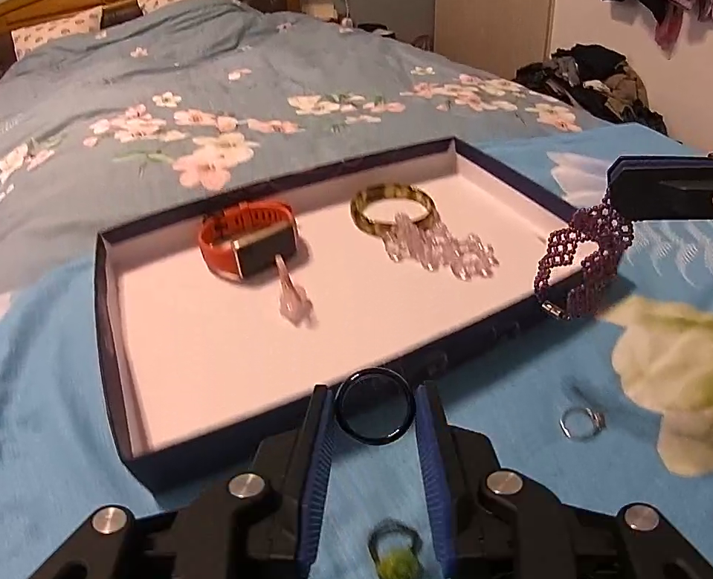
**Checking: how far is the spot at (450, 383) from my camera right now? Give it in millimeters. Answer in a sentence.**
Relative to the camera, the spot at (450, 383) sits at a depth of 217 mm.

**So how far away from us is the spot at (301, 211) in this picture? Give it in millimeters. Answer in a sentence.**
The distance between the lens and the spot at (301, 211) is 337 mm.

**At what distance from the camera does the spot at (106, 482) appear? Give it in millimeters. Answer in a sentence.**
The distance between the lens and the spot at (106, 482) is 174 mm.

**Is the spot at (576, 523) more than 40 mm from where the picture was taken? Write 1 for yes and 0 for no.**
1

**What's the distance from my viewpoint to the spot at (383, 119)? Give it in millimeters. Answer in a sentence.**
The spot at (383, 119) lies at roughly 725 mm from the camera.

